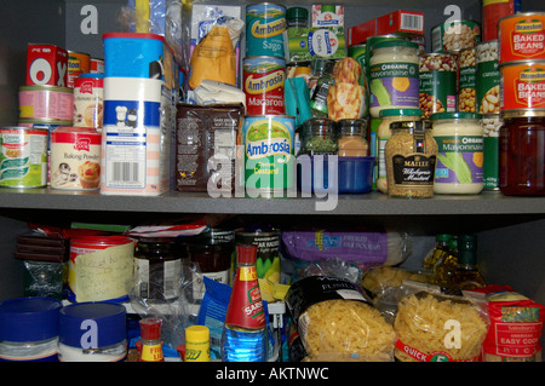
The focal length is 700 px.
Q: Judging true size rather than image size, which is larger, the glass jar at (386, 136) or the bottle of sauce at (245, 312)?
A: the bottle of sauce
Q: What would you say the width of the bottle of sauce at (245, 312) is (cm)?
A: 5 cm
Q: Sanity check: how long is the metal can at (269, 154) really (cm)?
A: 11 cm
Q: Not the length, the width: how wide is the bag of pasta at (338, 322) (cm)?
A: 12 cm
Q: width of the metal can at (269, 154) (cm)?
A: 7 cm
